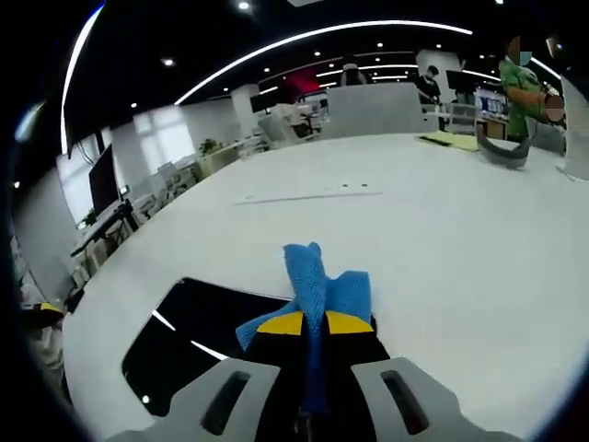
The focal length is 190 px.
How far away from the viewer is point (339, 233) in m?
0.217

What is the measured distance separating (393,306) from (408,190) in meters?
0.204

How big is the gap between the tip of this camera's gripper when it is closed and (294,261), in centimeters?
3.6

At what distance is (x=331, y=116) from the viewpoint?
31.78 inches

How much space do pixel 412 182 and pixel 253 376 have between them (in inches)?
12.93

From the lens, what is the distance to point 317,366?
80 millimetres

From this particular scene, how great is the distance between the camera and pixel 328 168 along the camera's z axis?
438 millimetres

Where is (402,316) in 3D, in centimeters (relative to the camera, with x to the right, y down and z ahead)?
(7.0, 6.5, 11.5)

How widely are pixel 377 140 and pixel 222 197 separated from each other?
56.3cm

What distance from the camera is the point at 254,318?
14.0cm

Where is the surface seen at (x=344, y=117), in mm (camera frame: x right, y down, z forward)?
(184, -507, 789)

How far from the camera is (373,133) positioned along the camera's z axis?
30.37 inches

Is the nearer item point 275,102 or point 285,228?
point 285,228

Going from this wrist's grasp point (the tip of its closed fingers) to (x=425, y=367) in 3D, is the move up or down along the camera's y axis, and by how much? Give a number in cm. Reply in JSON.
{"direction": "down", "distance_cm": 3.2}

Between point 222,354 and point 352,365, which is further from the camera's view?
point 222,354

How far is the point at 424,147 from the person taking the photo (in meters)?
0.457

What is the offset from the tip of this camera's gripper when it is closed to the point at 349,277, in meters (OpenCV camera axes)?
(0.020, -0.018, 0.004)

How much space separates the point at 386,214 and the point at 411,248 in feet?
0.228

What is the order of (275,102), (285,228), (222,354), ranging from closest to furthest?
1. (222,354)
2. (285,228)
3. (275,102)

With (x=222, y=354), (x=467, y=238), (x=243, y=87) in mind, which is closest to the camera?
(x=222, y=354)

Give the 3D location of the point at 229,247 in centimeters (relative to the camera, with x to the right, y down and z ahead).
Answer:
(-10.3, 2.9, 24.8)

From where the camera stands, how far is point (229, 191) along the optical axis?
0.488 m

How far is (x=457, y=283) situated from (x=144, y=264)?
45.9 centimetres

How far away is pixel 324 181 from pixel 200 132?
5.161m

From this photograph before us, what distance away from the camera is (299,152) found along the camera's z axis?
69.6cm

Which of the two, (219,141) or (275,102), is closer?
(275,102)

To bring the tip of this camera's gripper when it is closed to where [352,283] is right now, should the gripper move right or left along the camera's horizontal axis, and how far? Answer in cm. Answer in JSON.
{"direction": "right", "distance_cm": 2.2}
